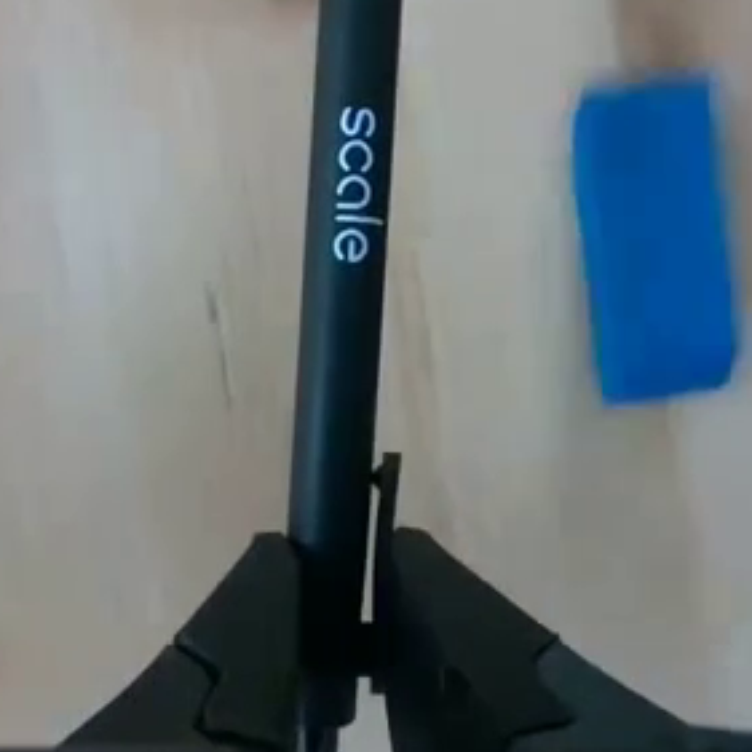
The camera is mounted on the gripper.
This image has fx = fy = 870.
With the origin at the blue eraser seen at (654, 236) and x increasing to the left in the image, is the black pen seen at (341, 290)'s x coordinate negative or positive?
Positive
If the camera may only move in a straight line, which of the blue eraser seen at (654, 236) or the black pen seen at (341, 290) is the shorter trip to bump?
The black pen
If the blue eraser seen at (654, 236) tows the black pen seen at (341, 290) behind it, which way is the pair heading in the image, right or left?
Right
